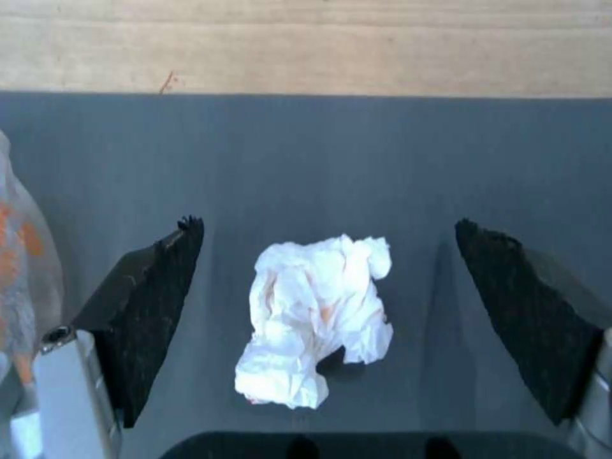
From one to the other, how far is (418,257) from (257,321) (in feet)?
0.218

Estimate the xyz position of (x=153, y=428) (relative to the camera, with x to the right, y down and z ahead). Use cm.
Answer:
(-5.3, 5.2, 10.7)

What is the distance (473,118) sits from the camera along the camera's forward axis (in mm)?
145

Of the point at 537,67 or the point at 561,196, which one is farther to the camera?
the point at 537,67

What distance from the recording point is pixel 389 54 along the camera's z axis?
16.0 centimetres

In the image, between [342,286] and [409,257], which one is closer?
[342,286]

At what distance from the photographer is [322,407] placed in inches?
4.29

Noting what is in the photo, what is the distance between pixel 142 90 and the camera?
15.3 cm

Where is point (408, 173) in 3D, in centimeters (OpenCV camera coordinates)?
(4.5, -1.8, 13.6)

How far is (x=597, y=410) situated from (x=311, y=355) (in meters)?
0.070

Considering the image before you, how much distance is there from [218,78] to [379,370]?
12.6 centimetres

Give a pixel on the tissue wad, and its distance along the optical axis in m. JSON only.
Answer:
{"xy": [317, 319], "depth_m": 0.095}

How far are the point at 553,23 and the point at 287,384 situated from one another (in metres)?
0.198

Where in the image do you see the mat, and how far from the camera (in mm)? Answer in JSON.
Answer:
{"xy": [318, 159], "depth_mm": 138}

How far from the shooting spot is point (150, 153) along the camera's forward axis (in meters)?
0.140

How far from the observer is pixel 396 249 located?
125mm

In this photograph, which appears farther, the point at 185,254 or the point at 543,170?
the point at 543,170

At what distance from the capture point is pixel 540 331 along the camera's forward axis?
82 mm

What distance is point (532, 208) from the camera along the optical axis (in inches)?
5.18
